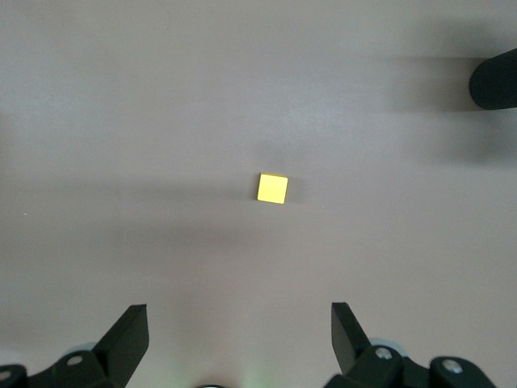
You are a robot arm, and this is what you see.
**gripper aperture needed for the yellow block seen at (271,185)? No need to be exact.**
5 centimetres.

